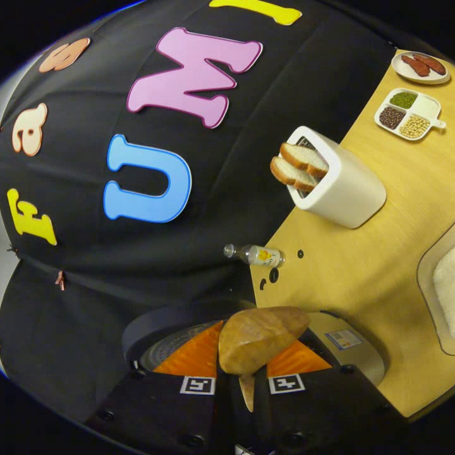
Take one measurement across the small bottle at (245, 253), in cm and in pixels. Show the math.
Real size ≈ 19.6 cm
Opposite edges: (224, 251), (284, 258)
Size in pixels = sqrt((284 - 224)^2 + (258 - 251)^2) = 60 px
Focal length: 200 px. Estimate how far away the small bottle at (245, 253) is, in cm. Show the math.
Depth = focal length * real size / size in pixels = 200 * 19.6 / 60 = 65.3 cm
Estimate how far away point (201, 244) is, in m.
0.778
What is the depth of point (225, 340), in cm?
8.9
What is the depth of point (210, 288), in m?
0.896
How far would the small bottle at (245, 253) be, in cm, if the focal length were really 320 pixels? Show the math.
Depth = focal length * real size / size in pixels = 320 * 19.6 / 60 = 104.5 cm
